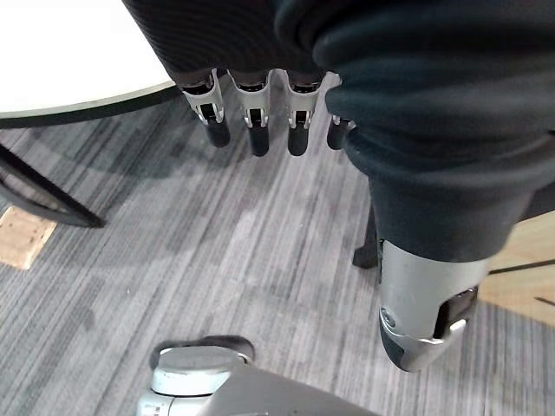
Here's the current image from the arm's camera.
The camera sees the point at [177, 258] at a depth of 0.539 m.
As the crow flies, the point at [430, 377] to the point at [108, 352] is 0.625 m.
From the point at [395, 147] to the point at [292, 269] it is 0.532 m.
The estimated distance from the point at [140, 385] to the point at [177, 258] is 0.224 m.
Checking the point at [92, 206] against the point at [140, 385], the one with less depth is the point at [140, 385].
